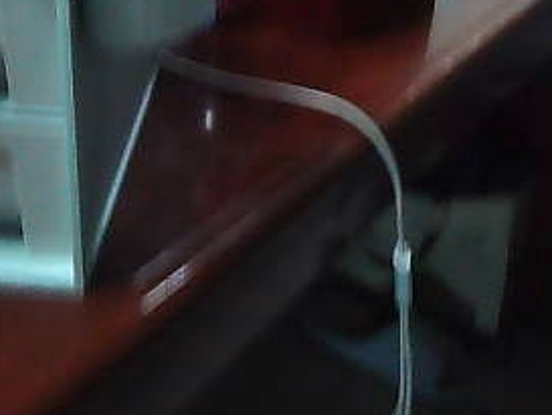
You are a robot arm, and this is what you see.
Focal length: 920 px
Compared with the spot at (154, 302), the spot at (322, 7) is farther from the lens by 20.3 centimetres.
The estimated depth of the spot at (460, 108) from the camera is 54.6 centimetres.
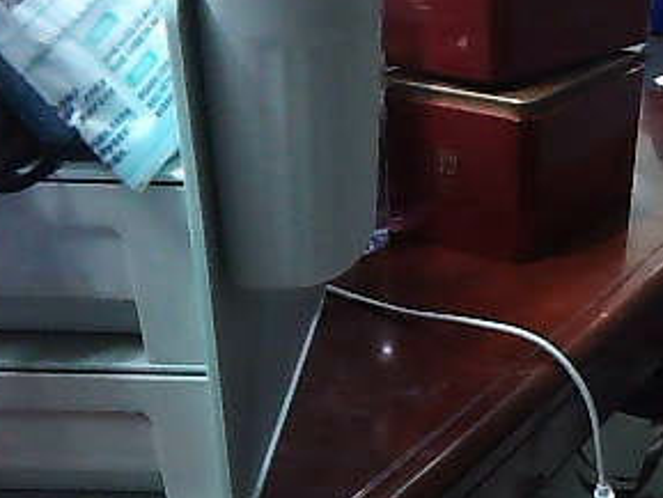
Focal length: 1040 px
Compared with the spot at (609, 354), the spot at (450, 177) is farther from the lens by 7.5 centimetres.
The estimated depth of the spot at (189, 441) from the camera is 34.5 centimetres.
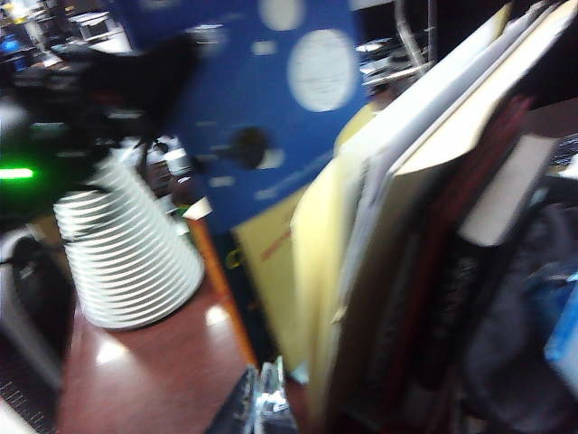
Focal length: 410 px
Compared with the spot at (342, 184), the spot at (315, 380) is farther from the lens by 14.5 centimetres.
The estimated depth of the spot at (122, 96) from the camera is 22.6 centimetres.
